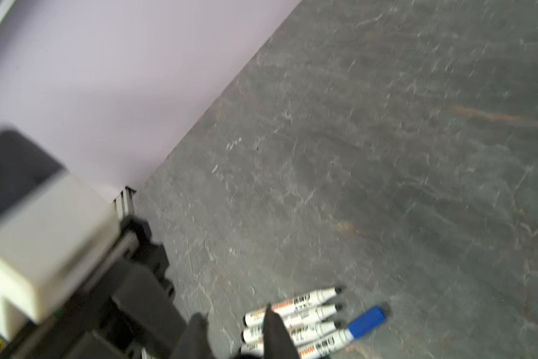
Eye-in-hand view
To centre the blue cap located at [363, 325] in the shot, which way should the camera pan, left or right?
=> right
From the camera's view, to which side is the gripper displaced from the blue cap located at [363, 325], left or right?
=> left
